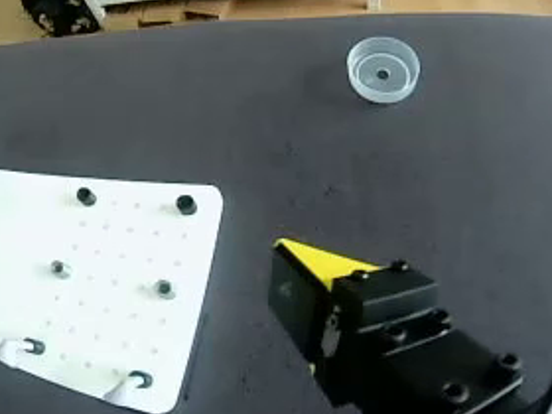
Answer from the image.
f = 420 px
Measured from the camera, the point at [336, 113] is 0.32 meters away.
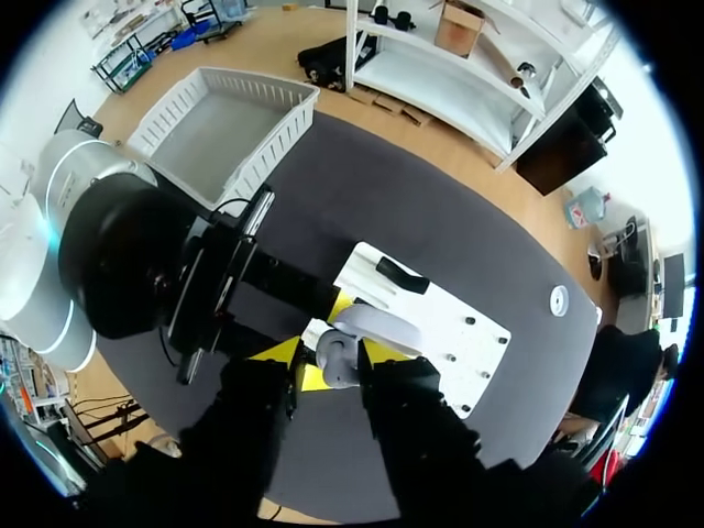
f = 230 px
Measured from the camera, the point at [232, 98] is 0.38 meters away.
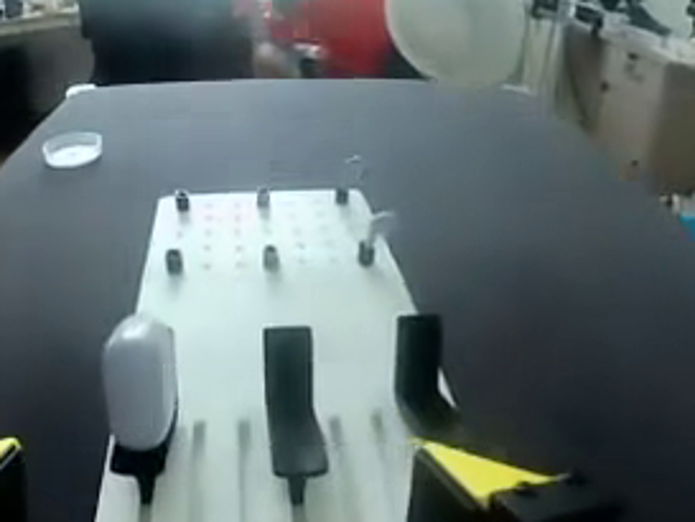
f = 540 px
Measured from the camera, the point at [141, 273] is 0.32 meters away.
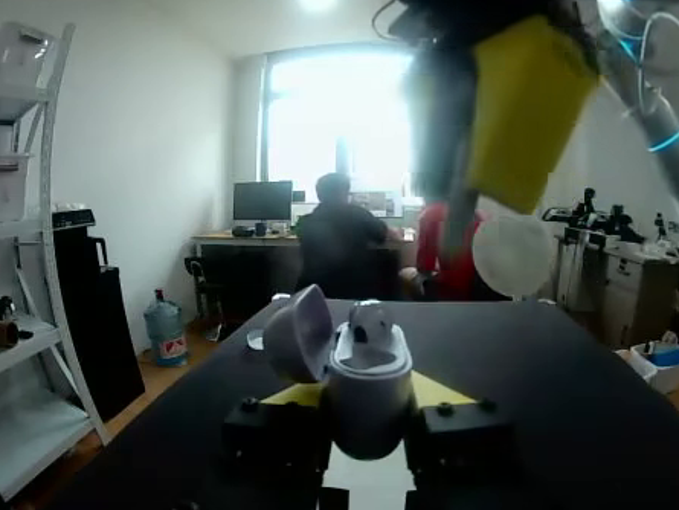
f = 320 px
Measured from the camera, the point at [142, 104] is 1.75 meters away.
